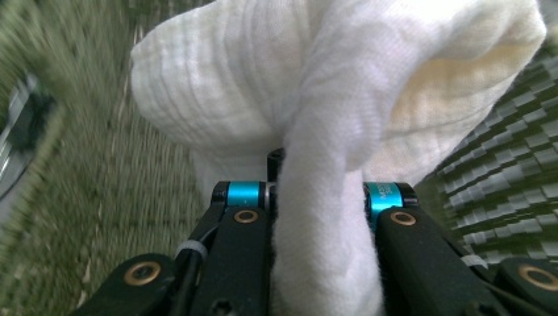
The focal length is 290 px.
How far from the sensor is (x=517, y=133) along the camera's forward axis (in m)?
0.163

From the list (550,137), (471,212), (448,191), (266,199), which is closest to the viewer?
(266,199)

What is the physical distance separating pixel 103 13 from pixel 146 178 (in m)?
0.124

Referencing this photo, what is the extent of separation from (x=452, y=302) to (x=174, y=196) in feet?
0.609

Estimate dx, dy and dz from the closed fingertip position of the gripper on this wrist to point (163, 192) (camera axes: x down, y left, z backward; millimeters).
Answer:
(17, 91, -89)

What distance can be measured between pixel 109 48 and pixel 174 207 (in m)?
0.134

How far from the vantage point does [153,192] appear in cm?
20.1

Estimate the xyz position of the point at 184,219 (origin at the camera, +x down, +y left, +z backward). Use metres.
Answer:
(0.042, 0.064, -0.195)

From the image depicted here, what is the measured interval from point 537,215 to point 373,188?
133mm

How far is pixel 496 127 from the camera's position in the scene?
6.90 inches

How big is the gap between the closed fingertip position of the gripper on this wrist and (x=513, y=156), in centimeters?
13.8

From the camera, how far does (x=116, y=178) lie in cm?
20.2

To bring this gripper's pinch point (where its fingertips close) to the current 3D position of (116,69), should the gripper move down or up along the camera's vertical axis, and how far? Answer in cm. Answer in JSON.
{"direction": "up", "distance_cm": 8.0}

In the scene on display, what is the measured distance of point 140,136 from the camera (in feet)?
0.725

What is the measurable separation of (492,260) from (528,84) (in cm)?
10.9

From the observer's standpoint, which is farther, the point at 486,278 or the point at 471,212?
the point at 471,212

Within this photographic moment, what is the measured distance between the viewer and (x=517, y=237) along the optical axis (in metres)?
0.165

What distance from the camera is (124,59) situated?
0.247m

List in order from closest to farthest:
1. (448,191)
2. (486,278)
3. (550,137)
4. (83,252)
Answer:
(486,278), (550,137), (83,252), (448,191)

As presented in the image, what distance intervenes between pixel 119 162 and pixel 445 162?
0.804 ft

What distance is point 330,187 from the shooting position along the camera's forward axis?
0.059 metres

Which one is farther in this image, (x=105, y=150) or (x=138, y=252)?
(x=105, y=150)

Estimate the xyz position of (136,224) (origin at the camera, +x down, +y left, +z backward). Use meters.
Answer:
(0.044, 0.095, -0.189)

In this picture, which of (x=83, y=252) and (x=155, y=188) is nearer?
(x=83, y=252)

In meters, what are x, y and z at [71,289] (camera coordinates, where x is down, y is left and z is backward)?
(0.075, 0.118, -0.162)

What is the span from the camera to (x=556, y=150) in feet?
0.472

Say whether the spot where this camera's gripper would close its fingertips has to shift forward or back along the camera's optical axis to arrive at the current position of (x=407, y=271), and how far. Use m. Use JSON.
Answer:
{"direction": "back", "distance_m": 0.057}
